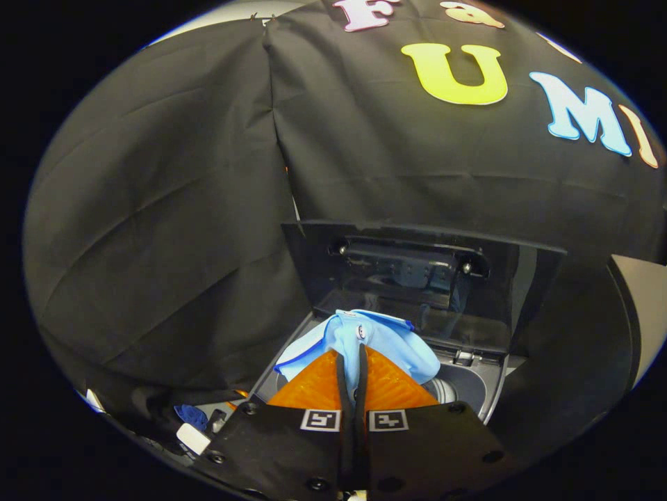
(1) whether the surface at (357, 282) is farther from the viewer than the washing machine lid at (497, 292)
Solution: Yep.
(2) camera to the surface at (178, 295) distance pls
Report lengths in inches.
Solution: About 23.7 in.
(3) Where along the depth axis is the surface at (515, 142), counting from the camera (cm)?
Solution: About 43.2 cm.
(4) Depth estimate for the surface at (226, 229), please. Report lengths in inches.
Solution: About 26.3 in.
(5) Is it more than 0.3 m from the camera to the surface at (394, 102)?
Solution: Yep.
